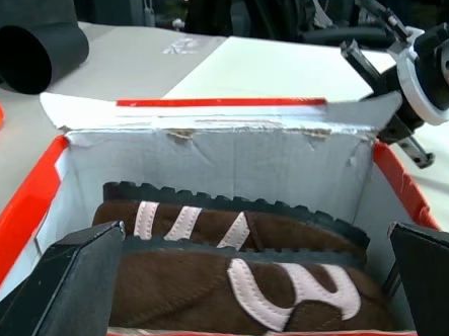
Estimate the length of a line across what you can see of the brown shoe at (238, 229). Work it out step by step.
Physical size ≈ 14.3 cm
Edges: (95, 215), (349, 241)
Apparent size = √((349 − 95)² + (241 − 215)²) = 255 px
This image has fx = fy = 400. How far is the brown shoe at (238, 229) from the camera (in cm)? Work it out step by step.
Depth = focal length × physical size / apparent size = 400 × 14.3 / 255 = 22.4 cm
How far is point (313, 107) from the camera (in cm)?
26.8
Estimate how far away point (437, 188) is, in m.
0.329
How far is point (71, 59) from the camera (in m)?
0.541
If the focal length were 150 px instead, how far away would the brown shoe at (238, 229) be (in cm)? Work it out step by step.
Depth = focal length × physical size / apparent size = 150 × 14.3 / 255 = 8.4 cm
